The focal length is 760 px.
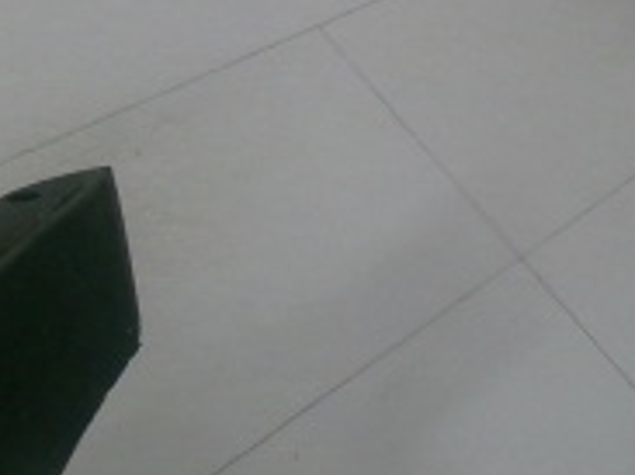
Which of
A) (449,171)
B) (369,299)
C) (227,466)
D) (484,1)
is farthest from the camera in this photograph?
(484,1)

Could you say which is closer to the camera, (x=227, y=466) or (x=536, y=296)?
(x=227, y=466)

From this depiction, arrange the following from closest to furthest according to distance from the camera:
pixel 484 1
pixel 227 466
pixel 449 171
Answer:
pixel 227 466, pixel 449 171, pixel 484 1

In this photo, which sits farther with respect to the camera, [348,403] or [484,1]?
[484,1]

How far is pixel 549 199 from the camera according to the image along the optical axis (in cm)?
20.6

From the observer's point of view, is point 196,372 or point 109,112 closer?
point 196,372

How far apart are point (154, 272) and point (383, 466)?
0.232 feet

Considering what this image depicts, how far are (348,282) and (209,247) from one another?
3.5 cm

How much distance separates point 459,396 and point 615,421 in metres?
0.040

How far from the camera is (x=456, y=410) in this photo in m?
0.175

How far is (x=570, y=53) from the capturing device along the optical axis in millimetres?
234

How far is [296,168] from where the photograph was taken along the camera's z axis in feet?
0.671

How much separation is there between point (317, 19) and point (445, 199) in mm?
70

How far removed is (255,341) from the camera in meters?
0.181

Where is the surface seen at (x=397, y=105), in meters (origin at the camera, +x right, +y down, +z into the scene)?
(0.024, -0.038, 0.218)

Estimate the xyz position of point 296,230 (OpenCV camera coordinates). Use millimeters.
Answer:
(-4, -2, 196)

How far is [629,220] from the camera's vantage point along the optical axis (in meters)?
0.205

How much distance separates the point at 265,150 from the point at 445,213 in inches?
2.00

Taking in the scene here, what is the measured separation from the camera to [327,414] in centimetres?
17.3

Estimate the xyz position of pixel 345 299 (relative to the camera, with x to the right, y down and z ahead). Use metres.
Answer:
(0.007, 0.015, 0.187)

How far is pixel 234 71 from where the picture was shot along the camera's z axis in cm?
21.8

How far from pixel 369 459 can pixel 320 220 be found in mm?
63

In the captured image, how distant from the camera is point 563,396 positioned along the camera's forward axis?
0.586ft
